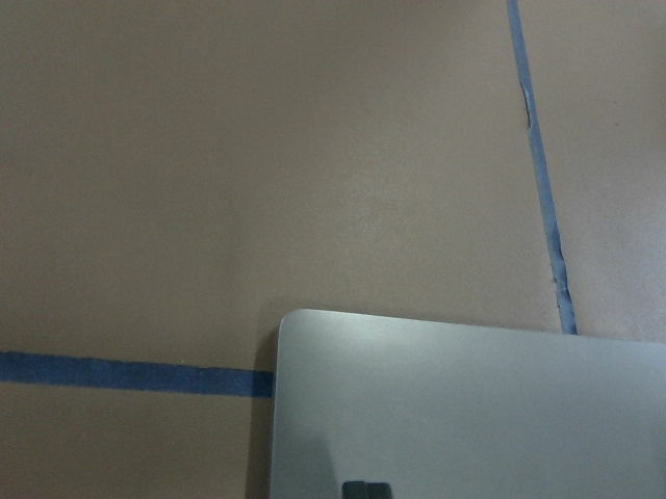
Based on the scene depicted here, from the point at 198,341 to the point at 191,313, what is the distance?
1.1cm

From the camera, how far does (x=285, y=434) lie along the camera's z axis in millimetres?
176

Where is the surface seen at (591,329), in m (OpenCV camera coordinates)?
(0.136, 0.040, 0.255)

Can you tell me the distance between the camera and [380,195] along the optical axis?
9.46 inches

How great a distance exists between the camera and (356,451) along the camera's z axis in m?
0.183

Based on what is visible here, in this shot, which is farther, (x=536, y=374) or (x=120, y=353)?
(x=536, y=374)

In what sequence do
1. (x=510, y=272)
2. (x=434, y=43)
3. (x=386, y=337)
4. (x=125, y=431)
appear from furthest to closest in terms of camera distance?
(x=434, y=43) → (x=510, y=272) → (x=386, y=337) → (x=125, y=431)

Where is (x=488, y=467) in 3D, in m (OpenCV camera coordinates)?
(0.064, 0.089, 0.199)

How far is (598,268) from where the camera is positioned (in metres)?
0.273

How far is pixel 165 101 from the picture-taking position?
219 mm

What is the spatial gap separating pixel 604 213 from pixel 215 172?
0.228 metres

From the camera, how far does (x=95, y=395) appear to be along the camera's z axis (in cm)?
16.9

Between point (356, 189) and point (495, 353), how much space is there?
3.96 inches

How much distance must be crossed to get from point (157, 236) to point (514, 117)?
220mm

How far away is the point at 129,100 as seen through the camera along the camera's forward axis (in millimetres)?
214

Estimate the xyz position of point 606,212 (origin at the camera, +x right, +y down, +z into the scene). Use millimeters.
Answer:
(165, -24, 292)

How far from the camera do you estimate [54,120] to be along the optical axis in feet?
0.653

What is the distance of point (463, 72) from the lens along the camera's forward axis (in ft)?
0.965

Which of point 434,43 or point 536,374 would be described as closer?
point 536,374

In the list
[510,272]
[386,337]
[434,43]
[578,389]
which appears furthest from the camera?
[434,43]

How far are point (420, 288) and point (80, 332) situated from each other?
0.471 feet

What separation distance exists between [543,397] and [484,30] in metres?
0.232

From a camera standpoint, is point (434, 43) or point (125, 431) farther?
point (434, 43)
